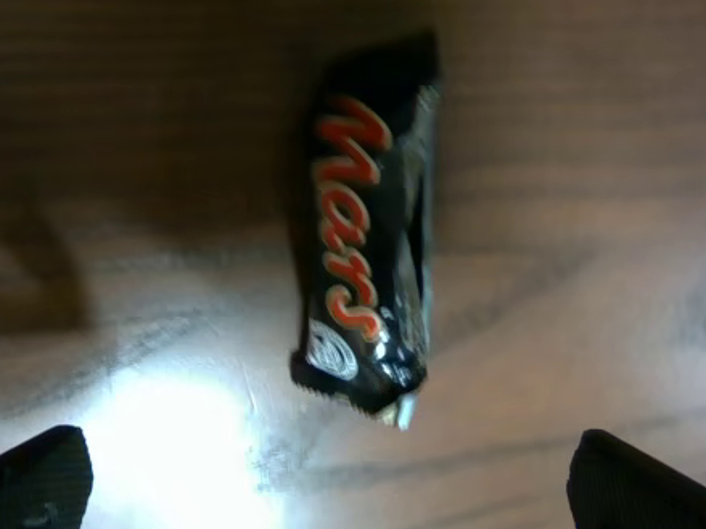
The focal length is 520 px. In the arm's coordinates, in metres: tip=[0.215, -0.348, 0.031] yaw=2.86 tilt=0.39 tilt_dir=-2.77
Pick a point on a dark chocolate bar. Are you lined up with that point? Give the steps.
Dark chocolate bar: at (359, 362)
Going straight down, the gripper lands at: (272, 371)
Error right in the picture ≈ 0.015 m
Error up in the picture ≈ 0.010 m
Picture right, in the arm's axes = (cos(yaw), sin(yaw)) = (cos(2.86), sin(2.86)) = (-0.961, 0.278)
Picture up, in the arm's axes = (-sin(yaw), cos(yaw)) = (-0.278, -0.961)
Move = error right × picture right + error up × picture up = 0.015 × (-0.961, 0.278) + 0.010 × (-0.278, -0.961) = (-0.017, -0.005) m
Target = tip + move = (0.215, -0.348) + (-0.017, -0.005) = (0.198, -0.353) m
Distance to move = √((-0.017)² + (-0.005)²) = 0.018 m
Lined up (within 0.02 m)? 0.018 < 0.02, so yes
